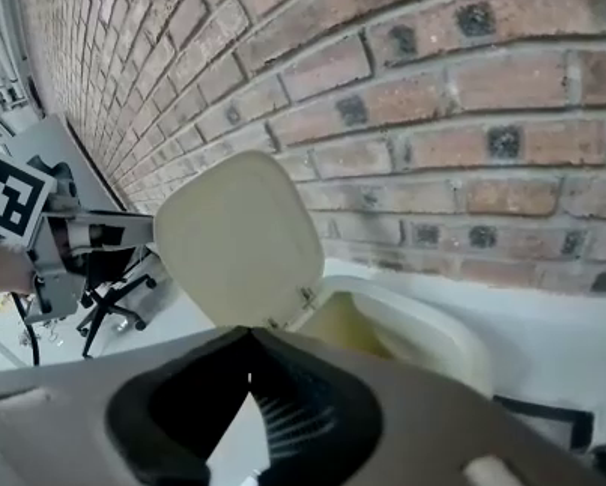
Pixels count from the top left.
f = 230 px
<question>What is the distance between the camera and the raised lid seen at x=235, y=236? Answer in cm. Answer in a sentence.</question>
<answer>Seen from the camera, the raised lid seen at x=235, y=236 lies at a depth of 25.6 centimetres.</answer>
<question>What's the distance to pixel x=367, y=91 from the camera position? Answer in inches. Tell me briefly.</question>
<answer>Measured from the camera, pixel x=367, y=91 is 8.8 inches away.</answer>
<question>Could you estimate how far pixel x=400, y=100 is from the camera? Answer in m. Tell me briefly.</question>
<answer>In camera coordinates, pixel x=400, y=100 has a depth of 0.215 metres.</answer>
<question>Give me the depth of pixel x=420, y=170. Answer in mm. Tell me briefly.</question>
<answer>Along the camera's viewing axis, pixel x=420, y=170 is 262 millimetres out.</answer>
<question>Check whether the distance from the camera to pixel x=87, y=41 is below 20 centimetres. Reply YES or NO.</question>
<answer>NO.</answer>
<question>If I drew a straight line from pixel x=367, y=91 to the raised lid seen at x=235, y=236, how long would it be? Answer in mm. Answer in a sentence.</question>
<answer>As the crow flies, pixel x=367, y=91 to the raised lid seen at x=235, y=236 is 227 millimetres.</answer>
